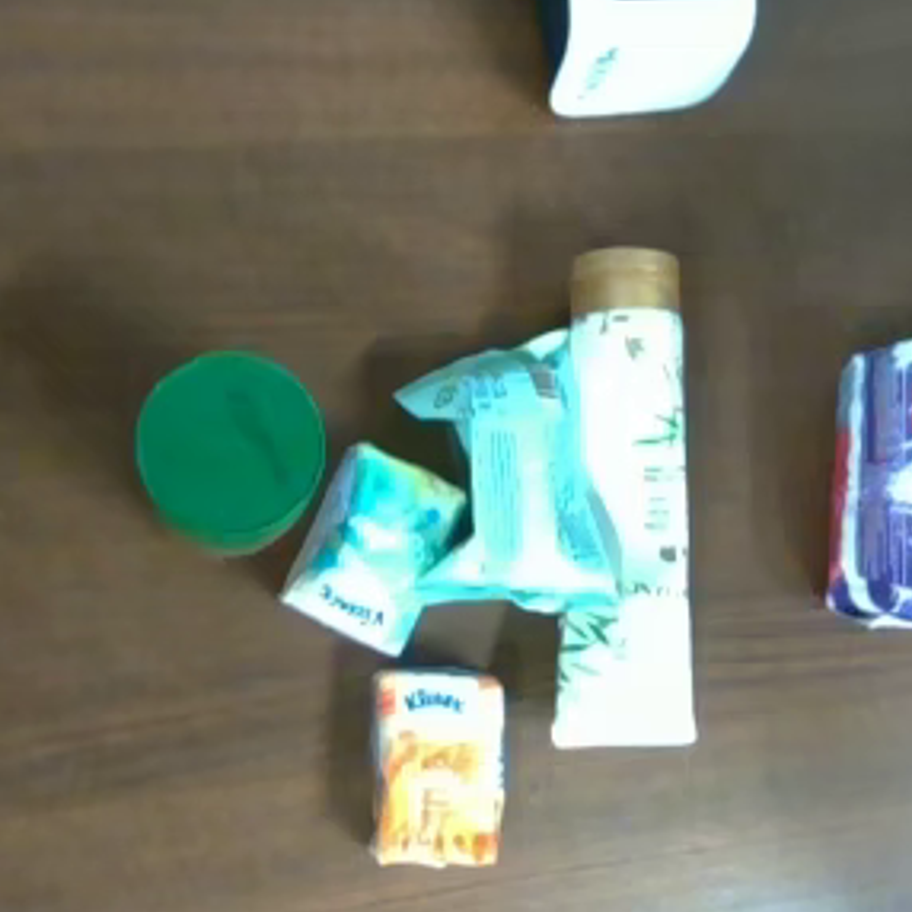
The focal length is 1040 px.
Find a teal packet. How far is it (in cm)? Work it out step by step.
Location: (387, 514)
Opposite edges: (338, 629), (412, 466)
Size in pixels = √((412 - 338)² + (629 - 466)²) = 179 px
Real size ≈ 7.2 cm
Depth = focal length · real size / size in pixels = 1040 · 7.2 / 179 = 41.8 cm
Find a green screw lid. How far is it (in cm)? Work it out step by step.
Location: (231, 438)
Opposite edges: (231, 352), (231, 553)
Size in pixels = 553 - 352 = 201 px
Real size ≈ 7.1 cm
Depth = focal length · real size / size in pixels = 1040 · 7.1 / 201 = 36.7 cm
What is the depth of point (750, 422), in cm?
49.6
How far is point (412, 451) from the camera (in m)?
0.46
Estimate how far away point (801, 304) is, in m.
0.51
